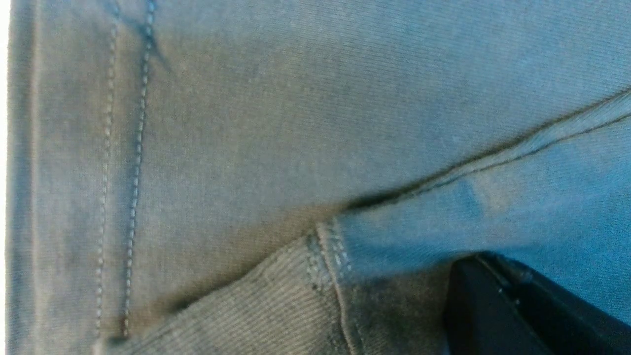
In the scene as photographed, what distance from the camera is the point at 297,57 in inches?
3.63

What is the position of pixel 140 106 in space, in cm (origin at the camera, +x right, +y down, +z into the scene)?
(-3.6, -1.6, 9.1)

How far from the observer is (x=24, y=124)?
8.9cm

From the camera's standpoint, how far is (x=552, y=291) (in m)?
0.090

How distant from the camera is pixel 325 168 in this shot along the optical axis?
0.325 ft

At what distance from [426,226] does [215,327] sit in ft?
0.177

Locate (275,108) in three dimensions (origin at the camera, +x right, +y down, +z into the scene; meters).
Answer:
(-0.009, -0.016, 0.095)

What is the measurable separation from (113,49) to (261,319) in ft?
0.214

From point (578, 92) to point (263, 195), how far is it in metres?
0.074

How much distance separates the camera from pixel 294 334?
10.3 centimetres

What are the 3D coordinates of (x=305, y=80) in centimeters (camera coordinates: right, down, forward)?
(-0.2, -2.2, 9.4)

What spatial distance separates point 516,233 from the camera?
105 millimetres

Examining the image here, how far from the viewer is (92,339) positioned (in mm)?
103

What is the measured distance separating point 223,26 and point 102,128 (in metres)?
0.032

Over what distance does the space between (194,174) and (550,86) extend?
8.1 centimetres

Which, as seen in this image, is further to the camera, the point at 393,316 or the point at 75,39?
the point at 393,316

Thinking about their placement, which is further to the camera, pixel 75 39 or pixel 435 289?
pixel 435 289

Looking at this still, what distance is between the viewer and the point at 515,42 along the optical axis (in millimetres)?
98

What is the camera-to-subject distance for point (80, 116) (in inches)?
3.54

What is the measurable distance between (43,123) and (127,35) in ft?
0.081
